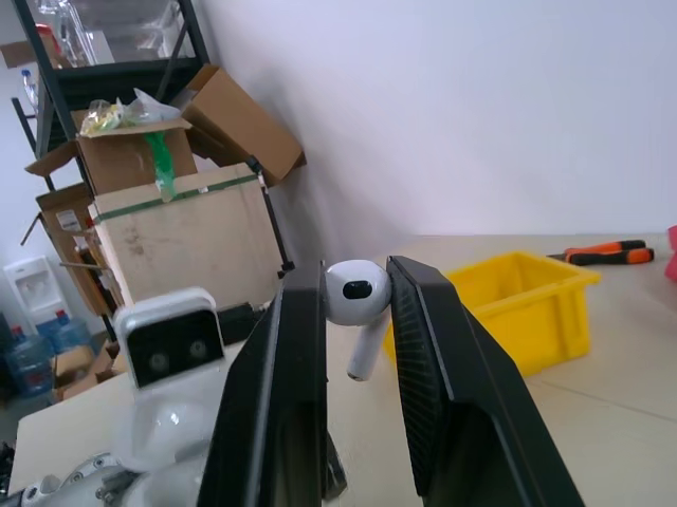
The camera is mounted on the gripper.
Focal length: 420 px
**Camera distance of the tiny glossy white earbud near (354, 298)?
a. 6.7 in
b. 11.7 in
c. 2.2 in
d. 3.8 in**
d. 3.8 in

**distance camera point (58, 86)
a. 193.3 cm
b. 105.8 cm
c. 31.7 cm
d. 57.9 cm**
b. 105.8 cm

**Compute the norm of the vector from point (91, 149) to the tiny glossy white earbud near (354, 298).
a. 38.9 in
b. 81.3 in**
a. 38.9 in

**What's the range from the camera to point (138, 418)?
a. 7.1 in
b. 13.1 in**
a. 7.1 in

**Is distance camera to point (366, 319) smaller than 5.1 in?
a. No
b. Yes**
b. Yes

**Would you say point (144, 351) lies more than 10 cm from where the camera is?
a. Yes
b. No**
a. Yes

